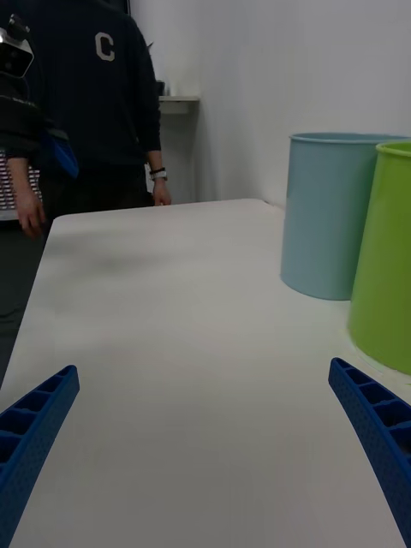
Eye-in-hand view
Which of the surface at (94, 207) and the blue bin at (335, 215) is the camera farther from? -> The surface at (94, 207).
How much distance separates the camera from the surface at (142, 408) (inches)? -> 12.5 inches.
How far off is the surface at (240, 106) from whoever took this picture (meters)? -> 1.117 meters.
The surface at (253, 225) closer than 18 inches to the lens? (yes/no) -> No.
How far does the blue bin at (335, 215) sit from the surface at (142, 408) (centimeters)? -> 33.0 centimeters.
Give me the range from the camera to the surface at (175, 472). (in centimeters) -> 25.9 centimeters.
